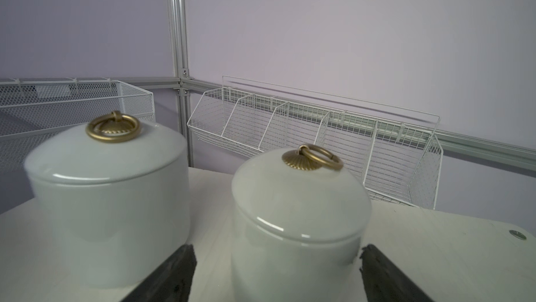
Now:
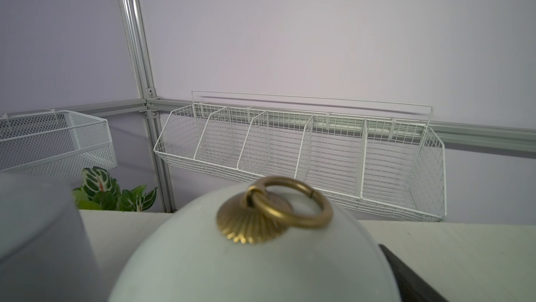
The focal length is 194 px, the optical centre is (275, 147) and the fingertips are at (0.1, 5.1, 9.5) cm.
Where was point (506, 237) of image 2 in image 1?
[469, 223]
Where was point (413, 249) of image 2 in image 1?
[395, 221]
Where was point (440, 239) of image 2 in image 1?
[418, 217]
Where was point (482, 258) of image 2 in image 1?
[447, 234]
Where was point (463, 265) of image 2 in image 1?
[430, 235]
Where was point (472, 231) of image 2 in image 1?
[445, 216]
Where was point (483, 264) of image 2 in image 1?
[445, 237]
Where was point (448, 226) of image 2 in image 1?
[428, 211]
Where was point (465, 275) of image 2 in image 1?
[430, 241]
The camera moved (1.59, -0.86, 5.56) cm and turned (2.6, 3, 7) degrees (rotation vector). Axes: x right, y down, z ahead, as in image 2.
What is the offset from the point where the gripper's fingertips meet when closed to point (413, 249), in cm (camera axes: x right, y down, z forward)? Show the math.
In image 1: (395, 221)
Lens distortion: small
Corrected for the turn = (395, 221) rotated by (-2.6, -3, -7) degrees = (392, 214)
Shift in y = 214 - 249 = -35 px
Pixels from centre = 214 - 147 = 67 px
Depth = (focal length × move down - pixels from centre × move ahead) / shift = (194 × (-0.86) - 67 × 5.56) / (-35) = (-166.84 - 372.52) / (-35) = -539.36 / (-35) = 15.4 cm
Right of the camera ≈ 11.0 cm
Down from the camera ≈ 7.5 cm
From the fingertips = (right, down, depth) - fingertips = (11.0, 7.5, 15.4) - (0.1, 5.1, 9.5) = (10.9, 2.4, 5.9) cm
Between the fingers? no
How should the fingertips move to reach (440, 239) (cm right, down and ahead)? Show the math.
In image 1: (418, 217)
Lens distortion: small
Corrected for the turn = (418, 217) rotated by (-2.6, -3, -7) degrees = (413, 207)
Shift in y = 207 - 239 = -32 px
Pixels from centre = 207 - 147 = 60 px
Depth = (focal length × move down - pixels from centre × move ahead) / shift = (194 × (-0.86) - 60 × 5.56) / (-32) = (-166.84 - 333.6) / (-32) = -500.44 / (-32) = 15.6 cm
Right of the camera ≈ 13.3 cm
Down from the camera ≈ 7.0 cm
From the fingertips = (right, down, depth) - fingertips = (13.3, 7.0, 15.6) - (0.1, 5.1, 9.5) = (13.2, 1.9, 6.1) cm
Between the fingers? no
